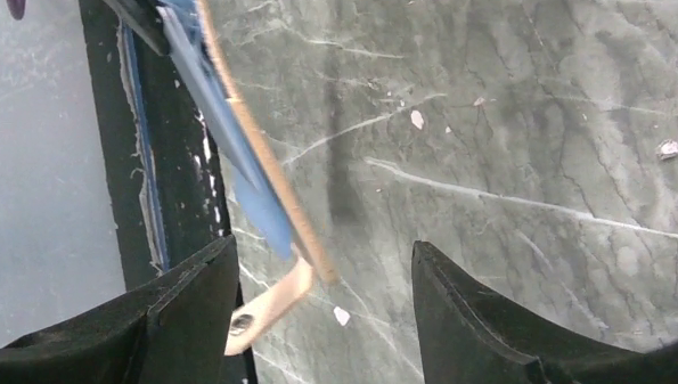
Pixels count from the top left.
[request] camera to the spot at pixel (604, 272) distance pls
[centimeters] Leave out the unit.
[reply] 17.8
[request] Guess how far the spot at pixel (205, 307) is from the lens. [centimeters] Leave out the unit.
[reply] 11.3
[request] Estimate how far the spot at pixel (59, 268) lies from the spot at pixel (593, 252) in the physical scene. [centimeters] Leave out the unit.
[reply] 42.7
